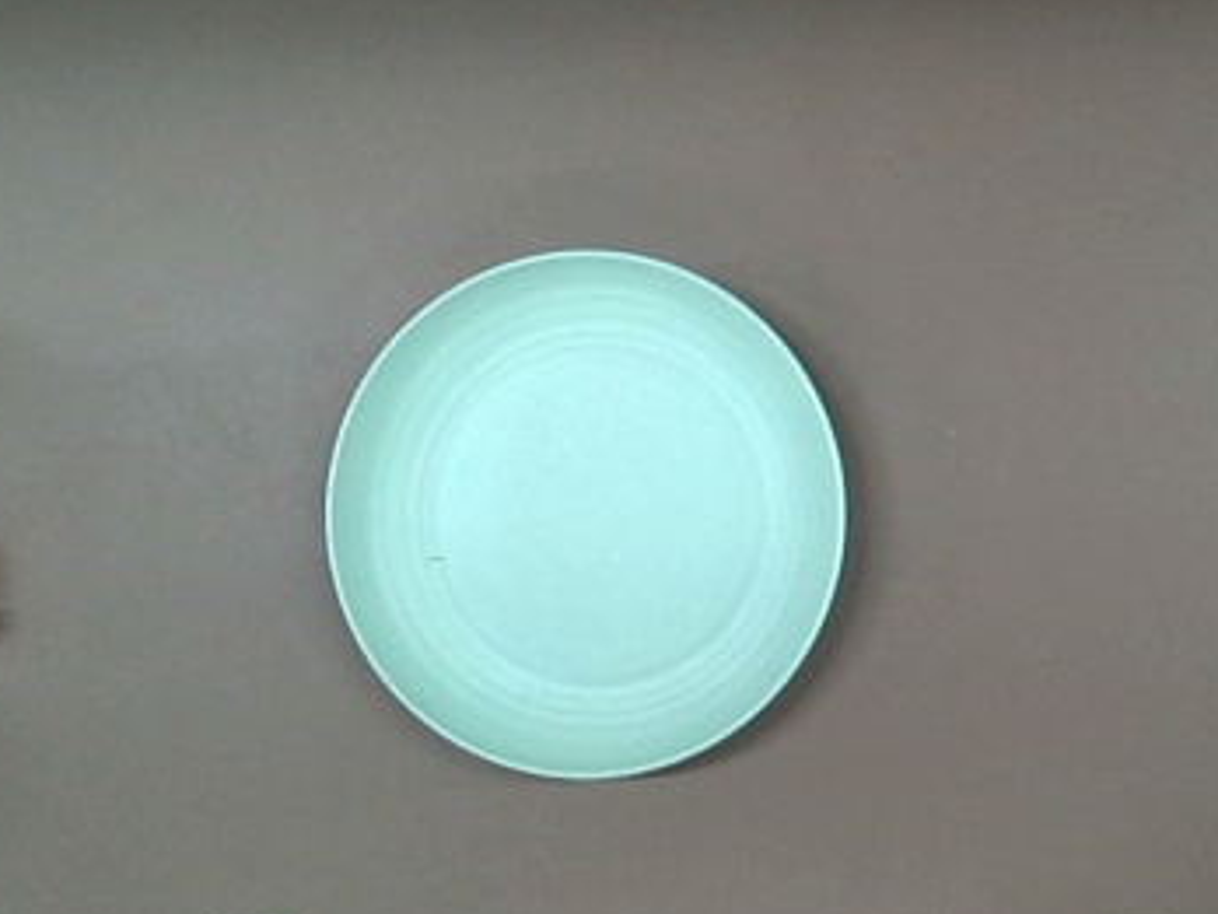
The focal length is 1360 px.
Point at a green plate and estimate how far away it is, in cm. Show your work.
Pixel: (589, 516)
Endpoints: (400, 702), (771, 330)
Span in pixels = √((771 - 400)² + (702 - 330)²) = 525 px
Real span ≈ 23.0 cm
Distance = focal length × real span / span in pixels = 1360 × 23.0 / 525 = 59.6 cm
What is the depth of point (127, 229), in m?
0.626
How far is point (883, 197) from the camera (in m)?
0.597
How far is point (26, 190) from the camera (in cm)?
63.0
